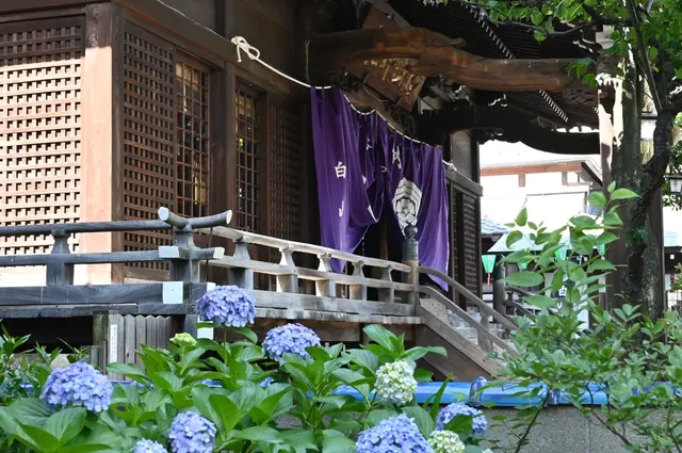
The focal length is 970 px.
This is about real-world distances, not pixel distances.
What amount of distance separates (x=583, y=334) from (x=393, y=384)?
32.0 inches

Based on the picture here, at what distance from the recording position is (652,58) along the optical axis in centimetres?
556

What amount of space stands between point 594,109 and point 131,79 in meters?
9.05

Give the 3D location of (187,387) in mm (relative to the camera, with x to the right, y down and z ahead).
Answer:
(-417, 435, 2627)

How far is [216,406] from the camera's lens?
94.1 inches

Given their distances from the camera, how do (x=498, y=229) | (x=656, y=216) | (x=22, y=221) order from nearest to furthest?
(x=22, y=221)
(x=656, y=216)
(x=498, y=229)

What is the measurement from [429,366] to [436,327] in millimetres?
520

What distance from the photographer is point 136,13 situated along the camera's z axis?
880cm

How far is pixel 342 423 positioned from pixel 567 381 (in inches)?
27.3

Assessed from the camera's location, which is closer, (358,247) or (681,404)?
(681,404)

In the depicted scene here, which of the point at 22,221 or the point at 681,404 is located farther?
the point at 22,221

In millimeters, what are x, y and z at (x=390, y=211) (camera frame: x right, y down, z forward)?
(754, -227, 14781)

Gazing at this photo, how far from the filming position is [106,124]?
8.41 m

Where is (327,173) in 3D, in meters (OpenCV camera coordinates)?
(-0.17, -0.67, 12.26)

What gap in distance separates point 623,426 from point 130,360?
4.30 metres

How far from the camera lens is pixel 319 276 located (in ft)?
31.1

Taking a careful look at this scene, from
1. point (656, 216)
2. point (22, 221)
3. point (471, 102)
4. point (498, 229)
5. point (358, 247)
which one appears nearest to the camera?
point (22, 221)

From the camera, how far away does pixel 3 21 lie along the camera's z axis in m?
8.88

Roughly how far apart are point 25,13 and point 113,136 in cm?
150

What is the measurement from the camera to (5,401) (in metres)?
2.94

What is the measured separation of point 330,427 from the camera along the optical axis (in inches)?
109

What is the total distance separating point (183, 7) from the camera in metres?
9.72
